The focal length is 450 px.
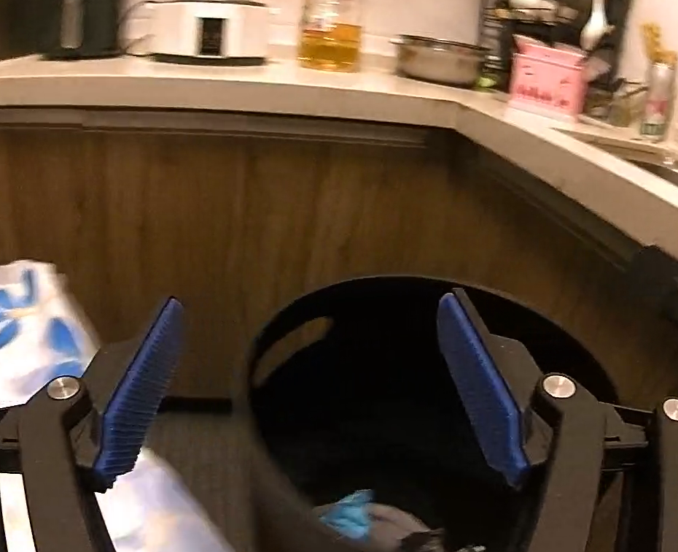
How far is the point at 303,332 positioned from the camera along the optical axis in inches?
12.81

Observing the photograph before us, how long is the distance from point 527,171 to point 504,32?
32.76 inches

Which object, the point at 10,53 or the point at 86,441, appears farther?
the point at 10,53

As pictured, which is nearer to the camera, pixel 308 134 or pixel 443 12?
pixel 308 134

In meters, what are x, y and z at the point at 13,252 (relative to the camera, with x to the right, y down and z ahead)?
(-0.631, -0.015, 0.701)

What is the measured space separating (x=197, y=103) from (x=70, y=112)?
0.23 m

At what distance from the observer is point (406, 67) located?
104.3 centimetres

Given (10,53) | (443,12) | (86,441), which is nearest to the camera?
(86,441)

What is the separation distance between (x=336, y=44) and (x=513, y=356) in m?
1.00

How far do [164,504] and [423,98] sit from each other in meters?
0.68

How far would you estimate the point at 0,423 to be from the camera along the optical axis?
6.9 cm

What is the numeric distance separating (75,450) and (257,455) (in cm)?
12.5

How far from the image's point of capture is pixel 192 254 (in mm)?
774

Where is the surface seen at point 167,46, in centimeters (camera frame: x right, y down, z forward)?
(-36.3, -47.2, 79.5)

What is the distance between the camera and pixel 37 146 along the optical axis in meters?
0.61

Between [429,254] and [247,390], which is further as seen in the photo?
[429,254]

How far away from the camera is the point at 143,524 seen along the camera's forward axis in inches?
7.97

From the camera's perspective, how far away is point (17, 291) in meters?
0.36

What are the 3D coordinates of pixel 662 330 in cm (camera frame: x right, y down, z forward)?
(30.9, 6.9, 34.4)

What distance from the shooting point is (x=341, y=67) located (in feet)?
3.16

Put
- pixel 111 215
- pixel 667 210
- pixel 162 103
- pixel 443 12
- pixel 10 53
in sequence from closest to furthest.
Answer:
pixel 667 210 < pixel 162 103 < pixel 111 215 < pixel 10 53 < pixel 443 12

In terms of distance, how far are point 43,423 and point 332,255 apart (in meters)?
0.77

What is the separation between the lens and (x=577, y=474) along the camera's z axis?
61 mm
